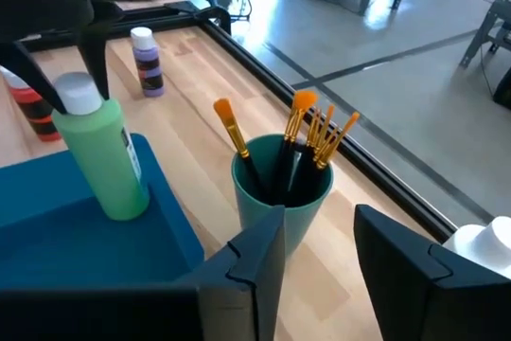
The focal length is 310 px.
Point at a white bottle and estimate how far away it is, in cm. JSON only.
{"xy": [495, 245], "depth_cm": 19.6}
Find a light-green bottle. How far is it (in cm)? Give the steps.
Location: (94, 132)
Endpoints: (76, 159), (127, 129)
Size in pixels = √((127 - 76)² + (159 - 129)²) = 59 px
Real size ≈ 4.8 cm
Distance from the camera = focal length × real size / size in pixels = 310 × 4.8 / 59 = 25.2 cm
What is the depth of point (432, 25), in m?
3.214
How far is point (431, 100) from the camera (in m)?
2.228
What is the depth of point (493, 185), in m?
1.724
